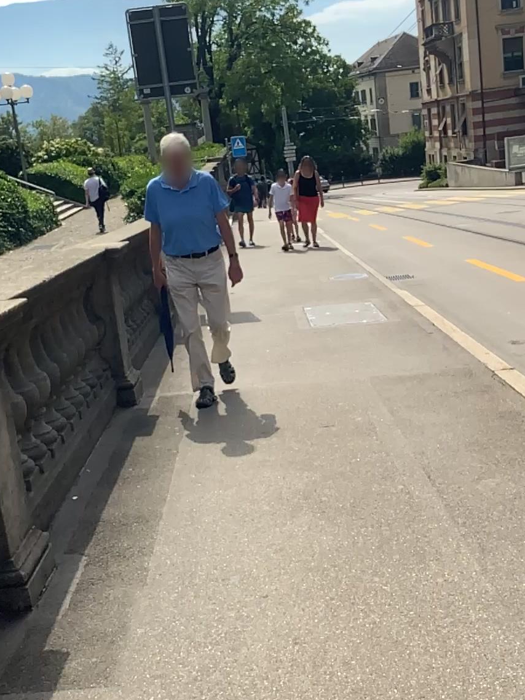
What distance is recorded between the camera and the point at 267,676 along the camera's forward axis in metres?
2.84

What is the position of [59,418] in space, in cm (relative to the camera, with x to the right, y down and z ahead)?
(-101, 34, 494)

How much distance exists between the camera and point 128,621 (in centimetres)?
328

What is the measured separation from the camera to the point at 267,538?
390 centimetres

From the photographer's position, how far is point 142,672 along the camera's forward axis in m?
2.93

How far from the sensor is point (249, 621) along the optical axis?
3.20 metres

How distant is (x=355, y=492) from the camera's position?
4.33m

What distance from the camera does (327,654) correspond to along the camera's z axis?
2949mm

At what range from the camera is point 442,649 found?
9.55 ft

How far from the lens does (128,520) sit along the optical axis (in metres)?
4.23
